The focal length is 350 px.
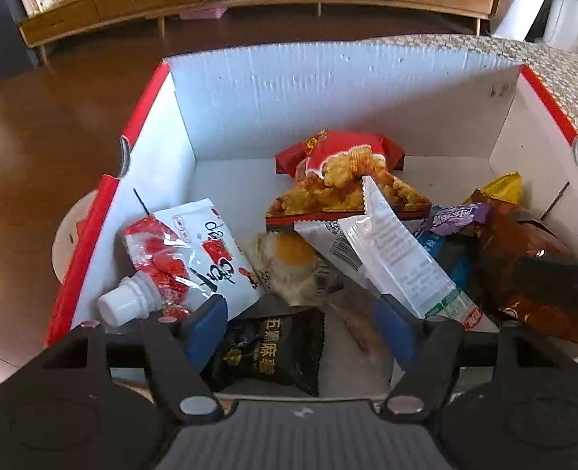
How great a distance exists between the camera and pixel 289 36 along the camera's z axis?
1.383 m

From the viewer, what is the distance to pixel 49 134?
119.5 centimetres

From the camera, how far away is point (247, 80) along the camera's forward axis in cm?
23.9

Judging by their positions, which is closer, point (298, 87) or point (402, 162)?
point (298, 87)

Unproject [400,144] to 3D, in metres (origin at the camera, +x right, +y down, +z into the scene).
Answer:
(0.094, -0.076, 0.283)

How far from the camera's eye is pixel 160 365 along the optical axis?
0.076 m

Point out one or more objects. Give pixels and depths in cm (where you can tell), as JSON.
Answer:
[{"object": "cardboard box", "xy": [344, 101], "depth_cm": 25.2}, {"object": "black snack packet", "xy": [273, 351], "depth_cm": 18.2}, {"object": "small clear-wrapped snack", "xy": [356, 323]}, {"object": "long white packet", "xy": [406, 257], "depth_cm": 16.8}]

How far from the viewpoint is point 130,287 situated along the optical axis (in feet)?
0.482

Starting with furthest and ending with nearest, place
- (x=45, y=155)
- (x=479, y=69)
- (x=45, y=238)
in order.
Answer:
(x=45, y=155)
(x=45, y=238)
(x=479, y=69)

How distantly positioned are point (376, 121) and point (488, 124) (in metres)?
0.101

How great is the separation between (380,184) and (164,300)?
0.138 meters

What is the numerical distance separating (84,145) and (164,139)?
1.151 meters

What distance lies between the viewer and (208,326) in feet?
0.365

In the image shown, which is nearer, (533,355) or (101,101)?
(533,355)

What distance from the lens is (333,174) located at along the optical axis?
20.8 cm

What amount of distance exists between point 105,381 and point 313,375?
0.146 metres

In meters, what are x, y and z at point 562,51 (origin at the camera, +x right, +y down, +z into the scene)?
(0.497, -0.328, 0.432)

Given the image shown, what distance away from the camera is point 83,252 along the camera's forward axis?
13.9 cm
